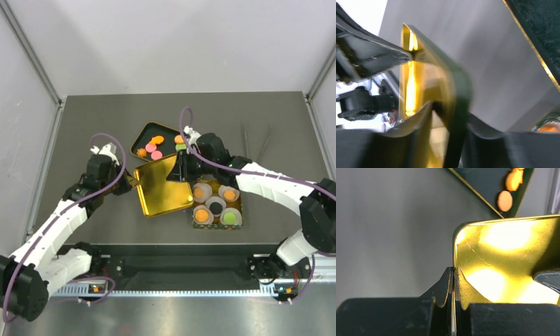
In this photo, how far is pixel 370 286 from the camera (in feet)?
0.74

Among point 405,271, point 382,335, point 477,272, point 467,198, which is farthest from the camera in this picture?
point 467,198

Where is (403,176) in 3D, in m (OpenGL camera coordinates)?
(-0.065, 0.109, -0.226)

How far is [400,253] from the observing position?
242mm

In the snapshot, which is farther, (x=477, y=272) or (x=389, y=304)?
(x=477, y=272)

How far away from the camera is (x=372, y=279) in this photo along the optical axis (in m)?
0.23

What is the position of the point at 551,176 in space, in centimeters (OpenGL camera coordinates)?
(29.7, 21.9, -43.6)

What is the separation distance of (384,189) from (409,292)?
16.1 cm

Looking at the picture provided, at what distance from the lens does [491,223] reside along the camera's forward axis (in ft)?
0.47

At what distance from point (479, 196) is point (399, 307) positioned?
0.31m

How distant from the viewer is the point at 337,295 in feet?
0.68

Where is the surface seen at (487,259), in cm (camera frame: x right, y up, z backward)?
(4.0, -0.8, -15.7)

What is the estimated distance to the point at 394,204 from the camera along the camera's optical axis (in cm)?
22.7

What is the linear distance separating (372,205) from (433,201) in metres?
0.09

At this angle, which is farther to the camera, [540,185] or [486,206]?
[540,185]

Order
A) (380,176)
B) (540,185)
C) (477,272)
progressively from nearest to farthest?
1. (477,272)
2. (380,176)
3. (540,185)

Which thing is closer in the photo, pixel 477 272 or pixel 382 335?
pixel 382 335

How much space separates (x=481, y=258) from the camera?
15.5cm

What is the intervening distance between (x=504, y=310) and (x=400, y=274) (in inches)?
9.19

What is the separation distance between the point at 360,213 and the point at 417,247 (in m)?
0.09

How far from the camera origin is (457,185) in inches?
10.92

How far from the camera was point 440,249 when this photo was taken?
27.9cm

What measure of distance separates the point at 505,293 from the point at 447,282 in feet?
0.35
